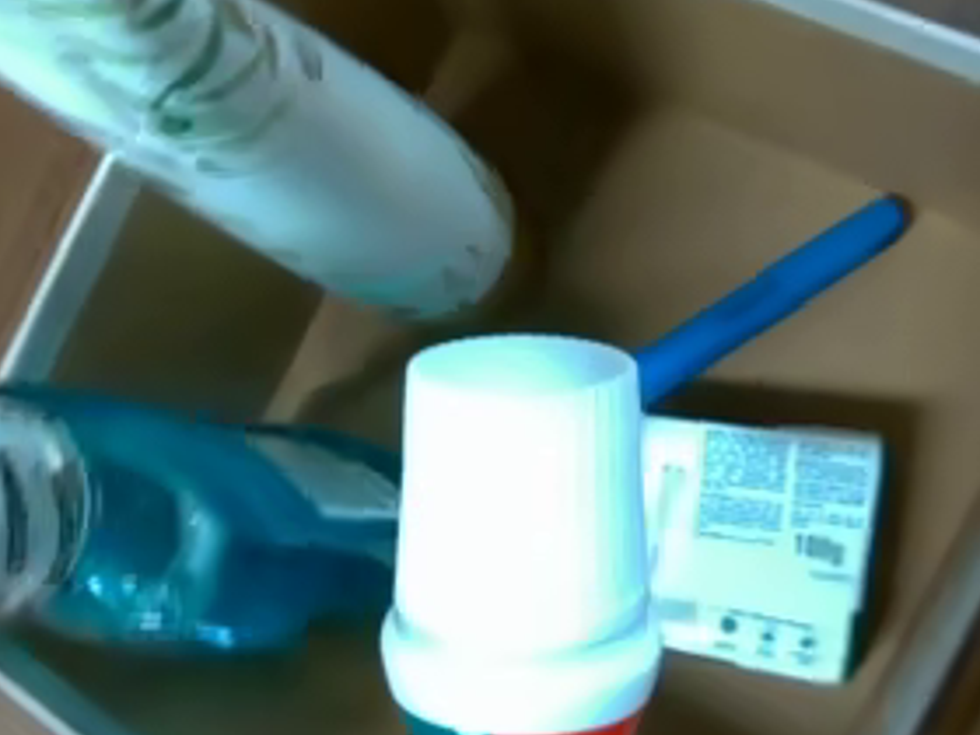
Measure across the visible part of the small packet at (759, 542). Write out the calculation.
Real size: about 5.5 cm
Edges: (749, 671), (768, 427)
Apparent size = sqrt((768 - 749)^2 + (671 - 427)^2) = 245 px
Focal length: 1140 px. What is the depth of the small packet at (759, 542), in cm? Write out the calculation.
Distance = focal length * real size / apparent size = 1140 * 5.5 / 245 = 25.6 cm
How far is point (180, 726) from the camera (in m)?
0.23
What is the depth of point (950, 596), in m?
0.19
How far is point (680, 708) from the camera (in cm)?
28.4
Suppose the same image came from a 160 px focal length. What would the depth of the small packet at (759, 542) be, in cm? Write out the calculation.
Distance = focal length * real size / apparent size = 160 * 5.5 / 245 = 3.6 cm
